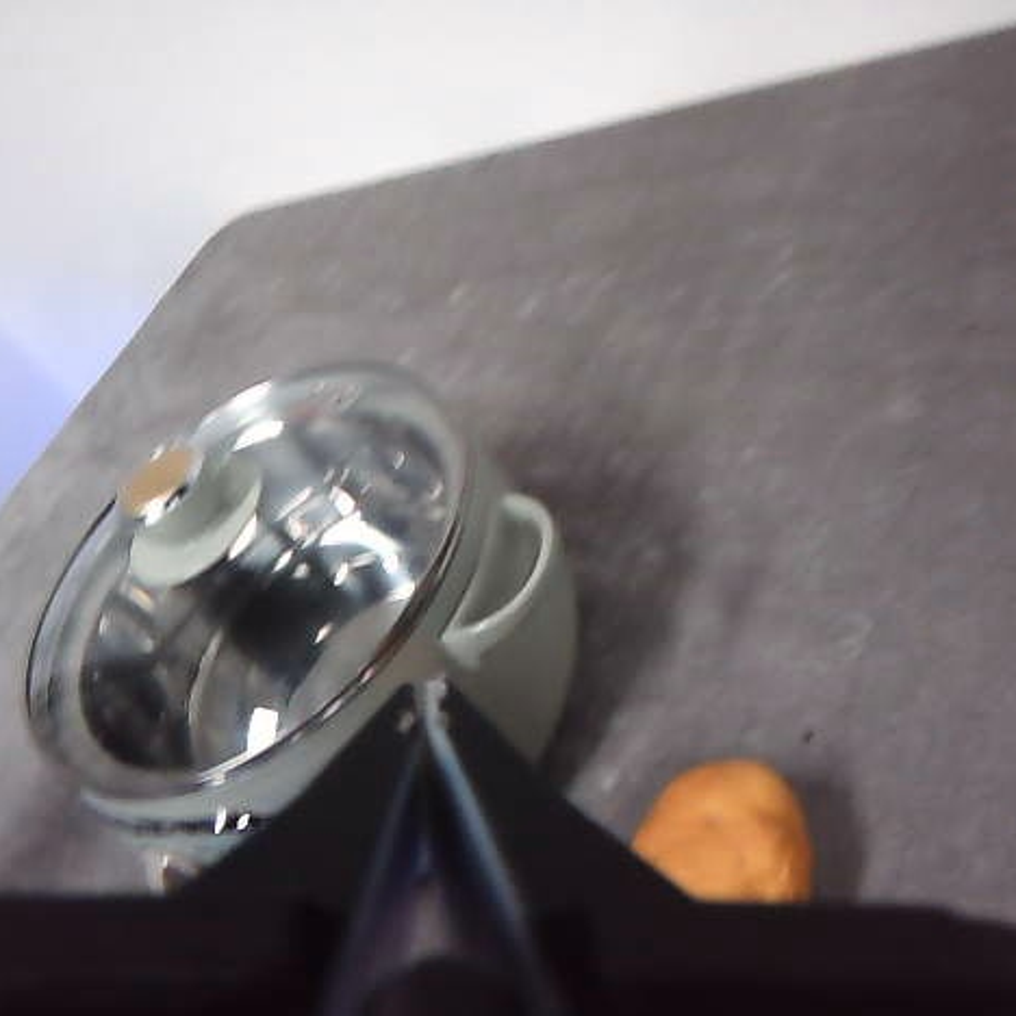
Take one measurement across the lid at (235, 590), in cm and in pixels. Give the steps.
Physical size ≈ 22.4 cm
Edge pixels: (66, 761), (429, 397)
Size in pixels = sqrt((429 - 66)^2 + (761 - 397)^2) = 514 px
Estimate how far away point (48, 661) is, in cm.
47.4
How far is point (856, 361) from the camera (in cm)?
52.4
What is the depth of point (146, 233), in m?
1.221
